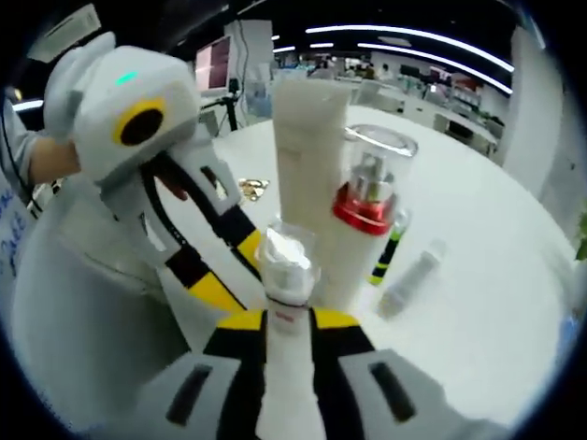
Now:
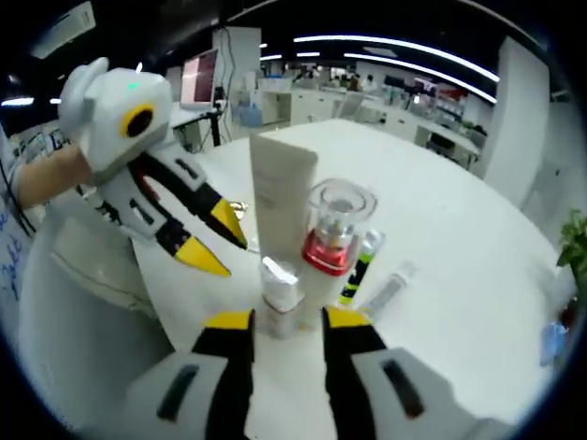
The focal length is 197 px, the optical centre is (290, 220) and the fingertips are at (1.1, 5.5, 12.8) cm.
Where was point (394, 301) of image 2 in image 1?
[427, 281]
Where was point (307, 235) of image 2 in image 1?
[339, 190]
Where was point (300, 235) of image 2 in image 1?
[331, 190]
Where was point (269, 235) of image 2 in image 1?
[294, 193]
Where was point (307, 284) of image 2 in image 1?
[338, 251]
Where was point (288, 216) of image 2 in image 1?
[316, 172]
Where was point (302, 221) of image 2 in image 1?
[332, 178]
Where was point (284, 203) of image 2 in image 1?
[312, 155]
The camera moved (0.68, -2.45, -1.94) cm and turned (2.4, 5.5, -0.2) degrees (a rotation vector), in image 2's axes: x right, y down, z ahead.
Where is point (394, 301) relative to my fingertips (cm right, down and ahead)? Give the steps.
Match in image 1: (427, 281)
Lens distortion: too large to triangulate
Depth by eye ≈ 22.3 cm
Right of the camera ≈ 14.2 cm
Down from the camera ≈ 11.1 cm
From the fingertips = (right, down, depth) - fingertips = (14.2, 11.1, 22.3) - (1.1, 5.5, 12.8) = (13.1, 5.6, 9.5) cm
Between the fingers? no
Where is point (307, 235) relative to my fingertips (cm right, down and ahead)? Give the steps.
Match in image 1: (339, 190)
Lens distortion: small
Without the rotation = (339, 190) rotated by (-2.4, -5.5, 0.2) degrees = (319, 199)
Shift in y = 199 - 235 = -36 px
Pixels from centre = 199 - 220 = -21 px
Depth = (focal length × move down - pixels from centre × move ahead) / shift = (197 × (-2.45) - (-21) × (-1.94)) / (-36) = (-482.65 - 40.74) / (-36) = -523.39 / (-36) = 14.5 cm
Right of the camera = (x - centre x) × depth / focal length = (307 - 290) × 14.5 / 197 = 1.3 cm
Down from the camera = (y - centre y) × depth / focal length = (235 - 220) × 14.5 / 197 = 1.1 cm
From the fingertips = (right, down, depth) - fingertips = (1.3, 1.1, 14.5) - (1.1, 5.5, 12.8) = (0.2, -4.4, 1.7) cm
Between the fingers? no
